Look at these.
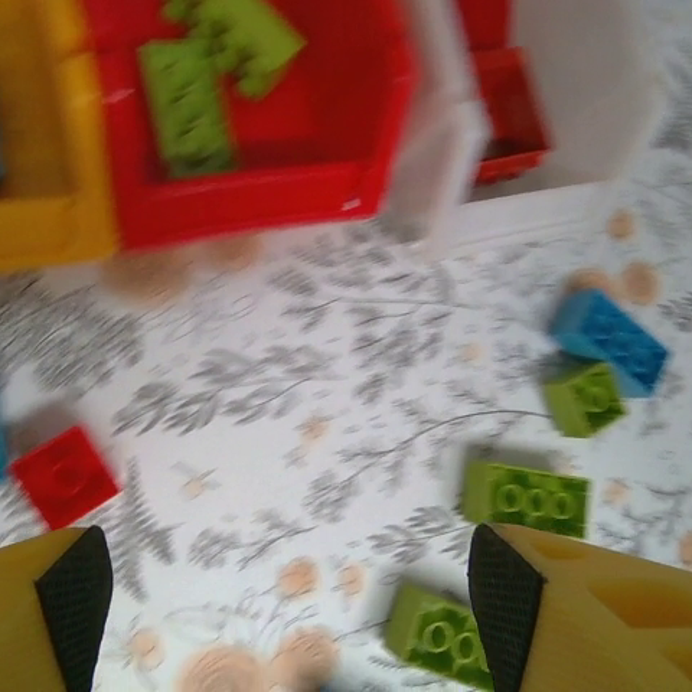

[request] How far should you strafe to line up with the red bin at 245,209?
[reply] The side-to-side move that centers the gripper on the red bin at 245,209 is 0.016m left.
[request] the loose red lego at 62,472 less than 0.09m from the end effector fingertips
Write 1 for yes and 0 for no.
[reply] 0
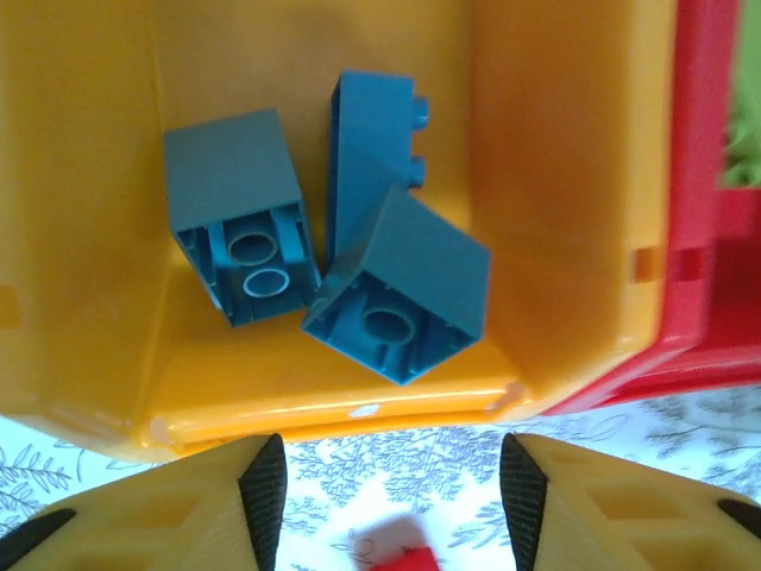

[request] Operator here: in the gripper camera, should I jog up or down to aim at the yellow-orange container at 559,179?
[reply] Seen from the hand camera, aiming at the yellow-orange container at 559,179 calls for a shift up.
